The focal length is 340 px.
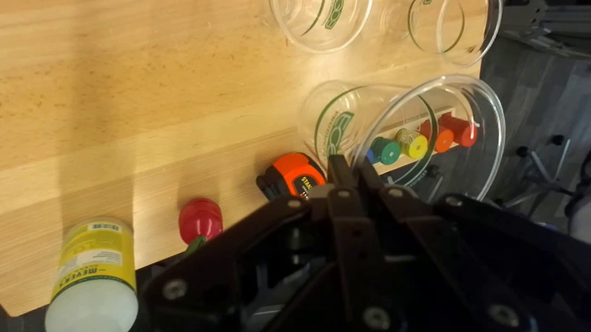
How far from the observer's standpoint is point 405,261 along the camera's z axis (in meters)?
0.10

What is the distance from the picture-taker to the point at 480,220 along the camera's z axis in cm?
11.0

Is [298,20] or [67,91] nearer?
[67,91]

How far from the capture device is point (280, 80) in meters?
0.40

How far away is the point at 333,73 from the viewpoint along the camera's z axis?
1.383 feet

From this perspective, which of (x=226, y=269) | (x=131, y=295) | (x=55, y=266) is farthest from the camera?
(x=55, y=266)

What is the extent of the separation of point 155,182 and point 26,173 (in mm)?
116

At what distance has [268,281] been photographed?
107 millimetres

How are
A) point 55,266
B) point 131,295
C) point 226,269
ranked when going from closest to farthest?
point 226,269
point 131,295
point 55,266

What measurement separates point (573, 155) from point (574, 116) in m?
0.27

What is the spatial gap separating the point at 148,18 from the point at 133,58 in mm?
41

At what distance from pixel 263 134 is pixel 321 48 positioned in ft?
0.41

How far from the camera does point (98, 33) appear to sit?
316mm

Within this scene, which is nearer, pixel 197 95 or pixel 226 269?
pixel 226 269

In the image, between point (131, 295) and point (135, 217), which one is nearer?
point (131, 295)

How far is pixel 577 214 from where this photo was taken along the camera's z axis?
1.63 metres

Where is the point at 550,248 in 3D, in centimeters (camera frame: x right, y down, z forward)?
(7.3, 2.3, 9.7)

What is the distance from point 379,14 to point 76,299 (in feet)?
1.43

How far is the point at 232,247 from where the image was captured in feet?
0.32

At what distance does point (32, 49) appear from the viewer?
0.30m

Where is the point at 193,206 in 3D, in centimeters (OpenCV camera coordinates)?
(-11.8, 4.5, 38.7)

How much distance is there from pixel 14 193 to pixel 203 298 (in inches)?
13.82

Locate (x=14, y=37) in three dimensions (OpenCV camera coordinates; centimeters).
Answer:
(-24.2, -11.2, 29.2)
